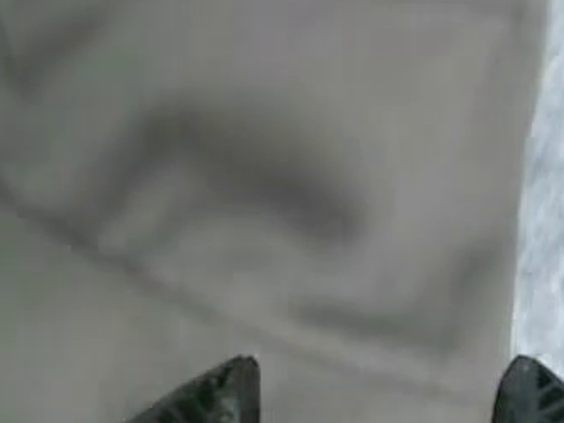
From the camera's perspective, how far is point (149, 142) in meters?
0.182

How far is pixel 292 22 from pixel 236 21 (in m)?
0.013

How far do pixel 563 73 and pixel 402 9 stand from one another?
1.63 inches

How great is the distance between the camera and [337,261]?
183 mm

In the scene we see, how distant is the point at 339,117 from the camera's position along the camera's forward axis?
18.0cm

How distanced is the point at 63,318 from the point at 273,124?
6.4 cm

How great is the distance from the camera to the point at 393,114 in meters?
0.181

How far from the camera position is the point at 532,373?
0.114 m

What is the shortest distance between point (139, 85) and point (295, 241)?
51 millimetres

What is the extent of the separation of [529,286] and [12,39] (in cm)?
13.3

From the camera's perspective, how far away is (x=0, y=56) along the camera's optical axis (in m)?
0.172

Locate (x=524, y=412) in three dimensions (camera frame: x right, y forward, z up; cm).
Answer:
(3.4, 10.5, -2.8)

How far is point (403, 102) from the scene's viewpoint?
0.181m

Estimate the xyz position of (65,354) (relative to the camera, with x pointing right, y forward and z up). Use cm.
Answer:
(-4.6, 16.8, -3.1)

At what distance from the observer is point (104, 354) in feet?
0.552

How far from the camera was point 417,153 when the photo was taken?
18.2 cm

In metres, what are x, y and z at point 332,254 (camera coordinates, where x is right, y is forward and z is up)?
(0.012, 0.183, -0.010)

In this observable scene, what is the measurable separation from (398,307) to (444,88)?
0.053m
